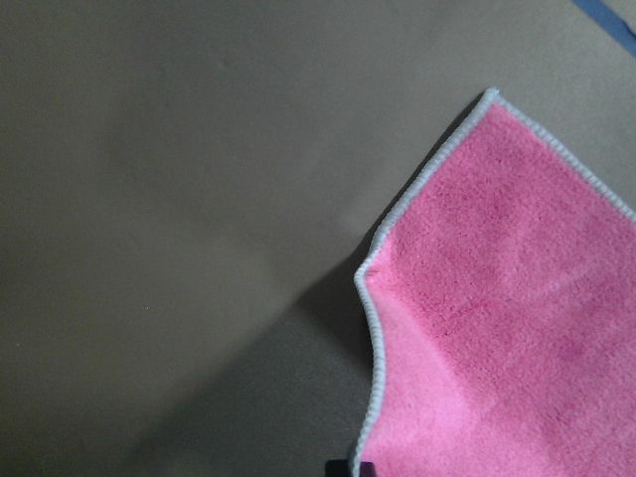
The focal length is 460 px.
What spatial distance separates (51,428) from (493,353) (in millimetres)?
240

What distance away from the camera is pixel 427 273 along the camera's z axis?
0.801 feet

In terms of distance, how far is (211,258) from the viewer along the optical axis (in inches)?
9.43

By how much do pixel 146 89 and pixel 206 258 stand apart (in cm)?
8.9

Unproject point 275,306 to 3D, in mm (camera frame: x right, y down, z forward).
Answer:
(-23, 35, 245)

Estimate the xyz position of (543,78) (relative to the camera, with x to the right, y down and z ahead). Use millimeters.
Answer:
(117, -85, 241)

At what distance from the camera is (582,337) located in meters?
0.255

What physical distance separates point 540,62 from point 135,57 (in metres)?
0.205

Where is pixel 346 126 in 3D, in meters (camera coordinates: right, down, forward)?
(0.014, -0.059, 0.237)

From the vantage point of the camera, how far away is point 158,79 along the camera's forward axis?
228 mm

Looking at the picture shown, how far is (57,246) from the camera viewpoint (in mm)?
233

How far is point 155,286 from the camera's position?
239 mm

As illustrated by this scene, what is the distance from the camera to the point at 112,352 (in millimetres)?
242

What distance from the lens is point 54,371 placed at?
0.240 meters

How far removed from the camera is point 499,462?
25.8 cm

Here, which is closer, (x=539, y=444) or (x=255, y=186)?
(x=255, y=186)

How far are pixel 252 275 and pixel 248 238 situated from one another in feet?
0.064

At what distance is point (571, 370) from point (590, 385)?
0.049ft

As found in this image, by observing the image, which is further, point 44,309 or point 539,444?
point 539,444

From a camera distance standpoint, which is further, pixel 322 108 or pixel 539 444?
pixel 539 444

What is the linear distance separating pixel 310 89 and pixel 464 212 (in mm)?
102
